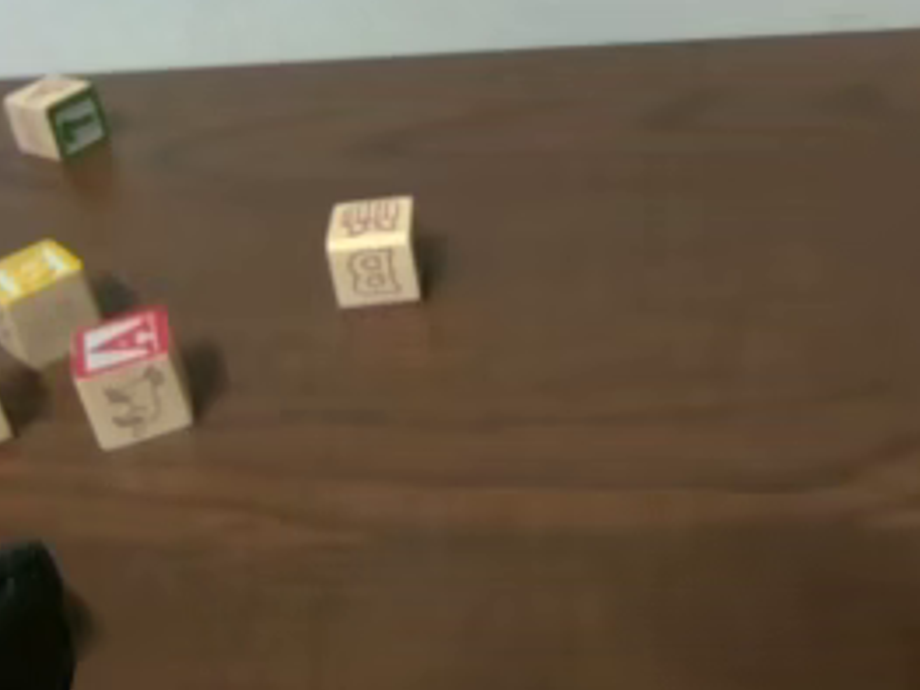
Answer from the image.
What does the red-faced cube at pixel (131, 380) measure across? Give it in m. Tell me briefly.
About 0.030 meters, judging by the image.

